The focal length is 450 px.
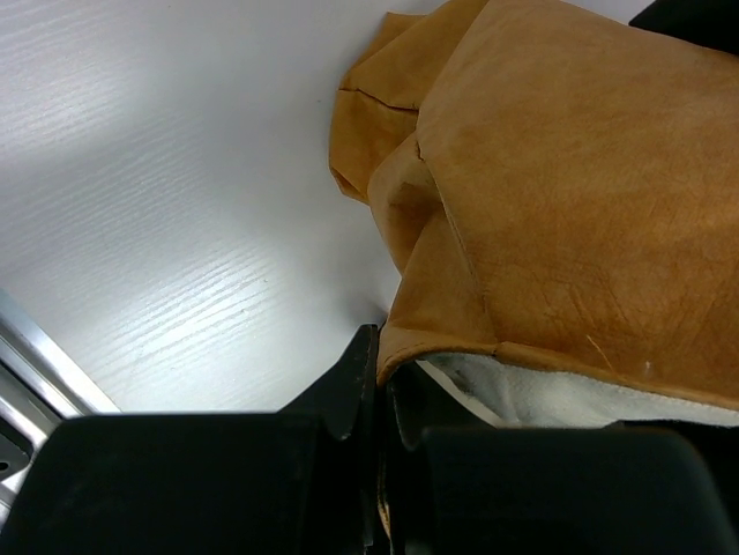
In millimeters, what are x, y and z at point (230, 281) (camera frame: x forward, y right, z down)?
(283, -91, 2)

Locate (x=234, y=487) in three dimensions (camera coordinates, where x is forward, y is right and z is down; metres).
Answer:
(0.031, -0.010, 0.015)

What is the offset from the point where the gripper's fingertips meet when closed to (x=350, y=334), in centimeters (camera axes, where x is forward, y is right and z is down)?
(19.1, -2.0, 2.3)

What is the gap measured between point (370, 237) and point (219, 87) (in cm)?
13.0

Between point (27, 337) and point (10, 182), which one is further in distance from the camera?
point (27, 337)

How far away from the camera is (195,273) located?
0.893 feet

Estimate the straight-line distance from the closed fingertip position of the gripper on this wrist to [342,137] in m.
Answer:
0.145

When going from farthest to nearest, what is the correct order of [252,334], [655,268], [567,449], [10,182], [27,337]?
[252,334]
[27,337]
[10,182]
[655,268]
[567,449]

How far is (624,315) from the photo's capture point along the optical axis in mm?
89

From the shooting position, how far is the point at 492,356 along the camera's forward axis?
93mm

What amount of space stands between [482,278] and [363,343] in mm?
41

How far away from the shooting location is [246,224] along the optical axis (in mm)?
271

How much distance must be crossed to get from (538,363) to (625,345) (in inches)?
0.66

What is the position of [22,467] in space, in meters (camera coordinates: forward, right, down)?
(0.276, -0.218, 0.117)

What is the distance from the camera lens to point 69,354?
0.264 m

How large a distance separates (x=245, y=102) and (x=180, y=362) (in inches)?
6.67

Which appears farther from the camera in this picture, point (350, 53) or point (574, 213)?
point (350, 53)

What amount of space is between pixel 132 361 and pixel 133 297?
0.149 feet

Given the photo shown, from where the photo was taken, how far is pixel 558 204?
0.099 metres

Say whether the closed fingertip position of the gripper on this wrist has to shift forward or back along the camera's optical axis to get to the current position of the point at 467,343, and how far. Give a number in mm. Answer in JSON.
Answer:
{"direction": "back", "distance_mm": 53}

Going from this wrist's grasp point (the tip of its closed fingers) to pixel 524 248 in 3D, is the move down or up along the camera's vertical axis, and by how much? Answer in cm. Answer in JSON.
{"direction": "up", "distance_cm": 2.6}

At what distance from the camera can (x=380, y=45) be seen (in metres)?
0.246

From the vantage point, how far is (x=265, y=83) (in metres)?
0.241

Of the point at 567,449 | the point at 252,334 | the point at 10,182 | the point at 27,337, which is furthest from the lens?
the point at 252,334

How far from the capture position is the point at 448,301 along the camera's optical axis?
0.112 metres

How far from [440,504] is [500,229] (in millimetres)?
81
